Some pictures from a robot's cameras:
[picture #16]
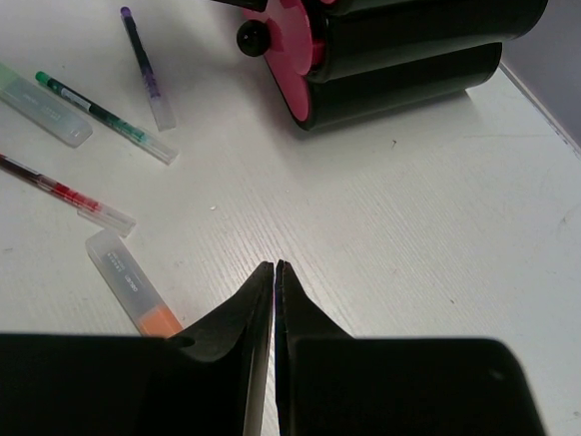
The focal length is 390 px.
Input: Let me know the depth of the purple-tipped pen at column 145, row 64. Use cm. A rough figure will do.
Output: 35 centimeters.
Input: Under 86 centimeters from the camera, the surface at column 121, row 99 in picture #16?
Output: Yes.
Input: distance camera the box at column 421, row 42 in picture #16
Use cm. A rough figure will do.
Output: 28 centimeters.
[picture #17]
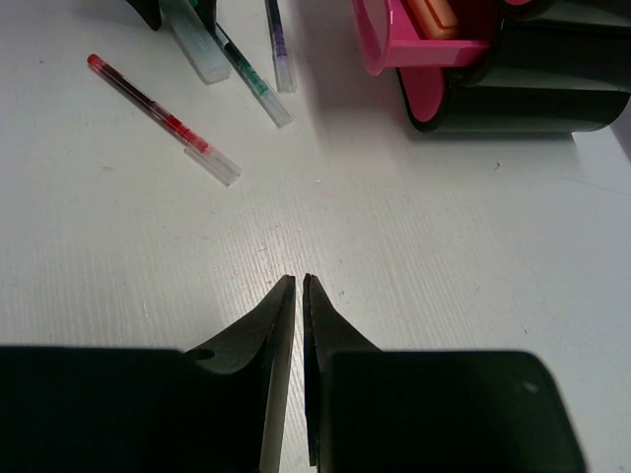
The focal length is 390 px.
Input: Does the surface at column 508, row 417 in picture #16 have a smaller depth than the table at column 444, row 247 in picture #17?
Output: Yes.
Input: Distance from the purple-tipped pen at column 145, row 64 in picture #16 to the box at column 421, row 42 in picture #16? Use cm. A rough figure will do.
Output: 24 centimeters.
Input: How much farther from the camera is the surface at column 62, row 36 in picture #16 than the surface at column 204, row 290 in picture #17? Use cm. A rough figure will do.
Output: 10 centimeters.
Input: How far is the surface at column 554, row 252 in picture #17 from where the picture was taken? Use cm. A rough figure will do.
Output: 34 centimeters.
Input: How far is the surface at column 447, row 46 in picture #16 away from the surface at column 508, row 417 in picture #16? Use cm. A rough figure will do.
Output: 32 centimeters.
